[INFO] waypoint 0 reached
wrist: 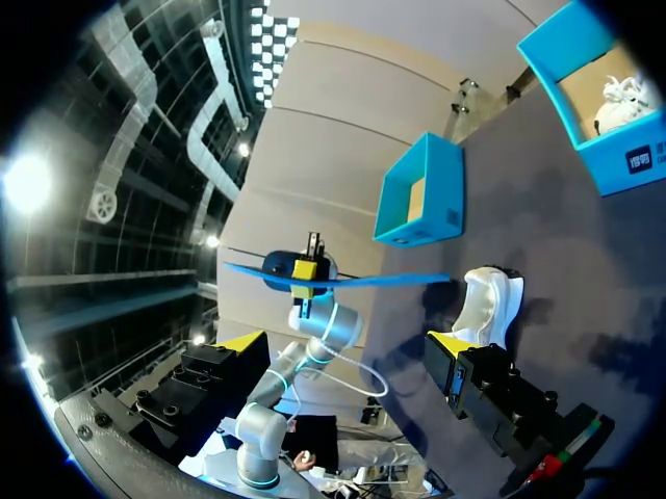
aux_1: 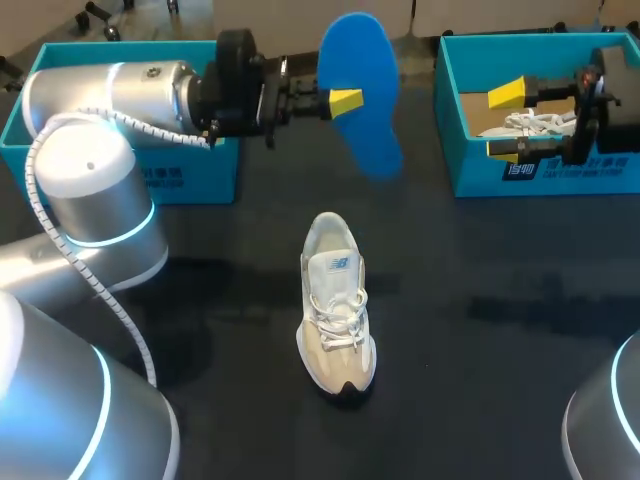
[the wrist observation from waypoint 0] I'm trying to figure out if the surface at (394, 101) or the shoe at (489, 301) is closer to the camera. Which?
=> the shoe at (489, 301)
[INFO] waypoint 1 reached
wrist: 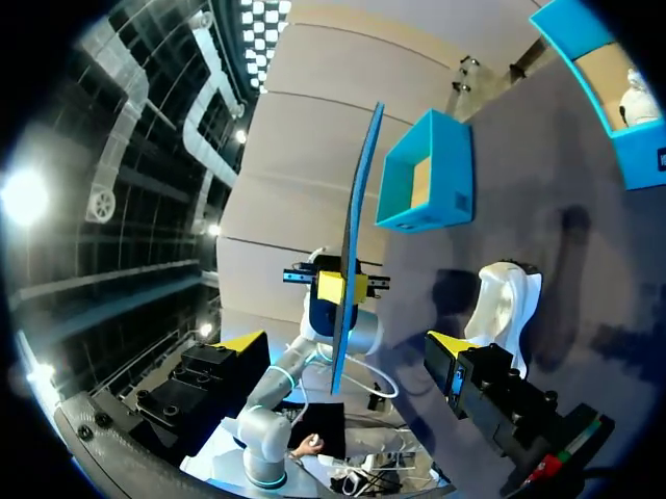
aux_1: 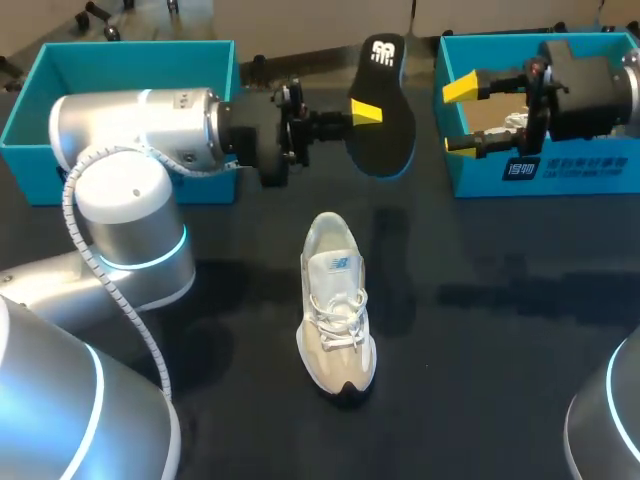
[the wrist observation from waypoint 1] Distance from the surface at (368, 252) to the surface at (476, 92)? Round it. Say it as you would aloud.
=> one hundred eighty-nine centimetres
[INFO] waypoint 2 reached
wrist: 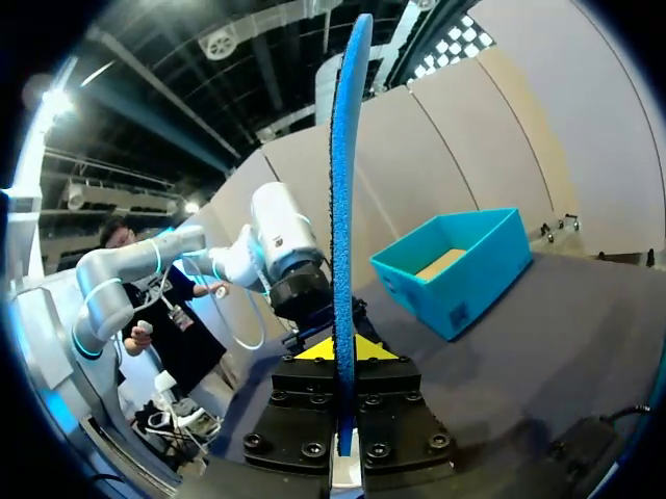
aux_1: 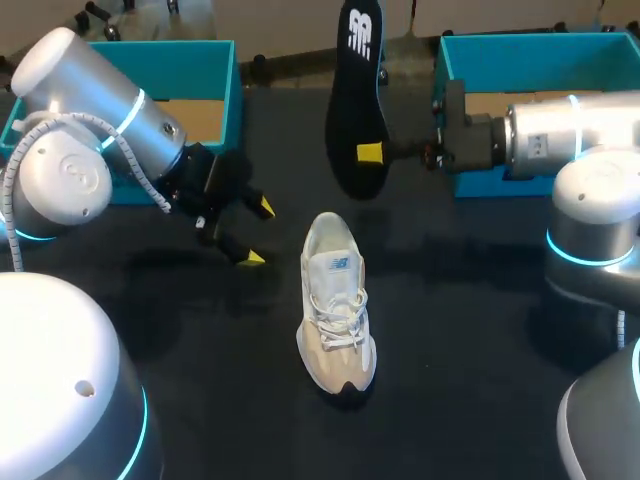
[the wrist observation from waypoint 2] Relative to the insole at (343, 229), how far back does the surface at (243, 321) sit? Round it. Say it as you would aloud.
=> one hundred sixty-six centimetres
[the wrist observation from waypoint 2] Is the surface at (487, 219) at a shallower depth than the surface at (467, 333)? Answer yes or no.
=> no
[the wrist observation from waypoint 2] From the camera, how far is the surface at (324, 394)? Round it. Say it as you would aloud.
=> seven centimetres
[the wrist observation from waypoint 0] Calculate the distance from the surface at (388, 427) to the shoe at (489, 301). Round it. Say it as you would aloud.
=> one hundred thirty-three centimetres
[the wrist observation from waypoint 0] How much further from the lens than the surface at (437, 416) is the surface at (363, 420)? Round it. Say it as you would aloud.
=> one hundred fifty-six centimetres
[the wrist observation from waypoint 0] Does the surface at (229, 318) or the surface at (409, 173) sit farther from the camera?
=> the surface at (229, 318)
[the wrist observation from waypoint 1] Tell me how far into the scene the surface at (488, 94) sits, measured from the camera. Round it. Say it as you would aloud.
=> one hundred twenty centimetres
